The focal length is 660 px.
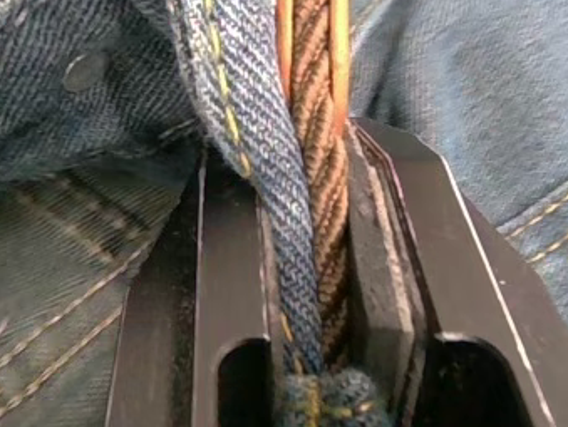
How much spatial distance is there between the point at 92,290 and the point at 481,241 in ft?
0.226

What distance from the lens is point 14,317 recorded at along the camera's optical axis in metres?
0.110

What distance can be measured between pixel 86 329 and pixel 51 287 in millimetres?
10

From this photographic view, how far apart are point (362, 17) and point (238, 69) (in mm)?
86

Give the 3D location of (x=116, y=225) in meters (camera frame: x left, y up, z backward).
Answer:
(0.030, -0.002, -0.117)

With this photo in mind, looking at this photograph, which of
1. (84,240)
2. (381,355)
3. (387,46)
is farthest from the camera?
(387,46)

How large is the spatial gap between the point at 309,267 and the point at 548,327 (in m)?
0.023

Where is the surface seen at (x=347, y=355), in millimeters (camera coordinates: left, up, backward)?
(-6, -14, -69)

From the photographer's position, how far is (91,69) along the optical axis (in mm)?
82

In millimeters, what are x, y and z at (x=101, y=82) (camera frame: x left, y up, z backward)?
(24, 17, -85)

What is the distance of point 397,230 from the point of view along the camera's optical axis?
0.069m

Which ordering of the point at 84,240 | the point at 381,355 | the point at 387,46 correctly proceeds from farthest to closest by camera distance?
the point at 387,46
the point at 84,240
the point at 381,355

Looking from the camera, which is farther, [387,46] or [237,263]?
[387,46]

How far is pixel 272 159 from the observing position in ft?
0.221

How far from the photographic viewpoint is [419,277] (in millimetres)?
65

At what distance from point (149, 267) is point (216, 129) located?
0.050ft

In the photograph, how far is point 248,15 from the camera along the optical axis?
69mm

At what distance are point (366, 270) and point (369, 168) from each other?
0.046 feet

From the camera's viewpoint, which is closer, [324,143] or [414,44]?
[324,143]

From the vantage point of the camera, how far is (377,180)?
7.3cm

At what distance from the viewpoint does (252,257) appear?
0.064 m

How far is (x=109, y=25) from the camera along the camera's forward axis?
0.075 metres
